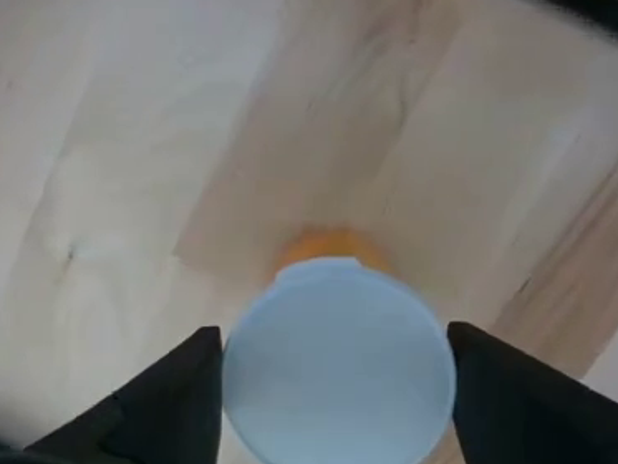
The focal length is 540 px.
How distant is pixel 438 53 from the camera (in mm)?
152

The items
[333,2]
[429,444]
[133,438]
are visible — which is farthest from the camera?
[333,2]

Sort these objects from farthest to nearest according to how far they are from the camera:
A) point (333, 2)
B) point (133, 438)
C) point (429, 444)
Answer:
point (333, 2) → point (429, 444) → point (133, 438)

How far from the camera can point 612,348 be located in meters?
0.166

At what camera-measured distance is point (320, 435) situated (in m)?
0.100

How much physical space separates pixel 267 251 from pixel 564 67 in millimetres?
97

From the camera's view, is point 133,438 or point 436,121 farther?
point 436,121

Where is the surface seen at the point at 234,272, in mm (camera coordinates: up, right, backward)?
(-13, -23, -163)

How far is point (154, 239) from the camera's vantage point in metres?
0.161

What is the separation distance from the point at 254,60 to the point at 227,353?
0.089m

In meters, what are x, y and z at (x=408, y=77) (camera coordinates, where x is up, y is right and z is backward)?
(0.043, 0.027, -0.153)

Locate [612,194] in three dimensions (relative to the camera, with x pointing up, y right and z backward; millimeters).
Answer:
(10, 86, -158)

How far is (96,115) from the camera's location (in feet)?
0.510

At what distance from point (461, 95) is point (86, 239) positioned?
118mm

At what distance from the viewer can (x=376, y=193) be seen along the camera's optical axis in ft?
0.520

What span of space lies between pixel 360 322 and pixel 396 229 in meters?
0.068

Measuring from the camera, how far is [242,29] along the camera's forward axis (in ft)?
0.497

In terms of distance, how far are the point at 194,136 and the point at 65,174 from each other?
4.1 centimetres

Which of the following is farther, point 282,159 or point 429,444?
point 282,159

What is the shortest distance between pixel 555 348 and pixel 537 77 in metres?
0.081

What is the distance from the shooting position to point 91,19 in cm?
15.1

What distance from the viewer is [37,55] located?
153 millimetres

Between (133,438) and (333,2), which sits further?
(333,2)
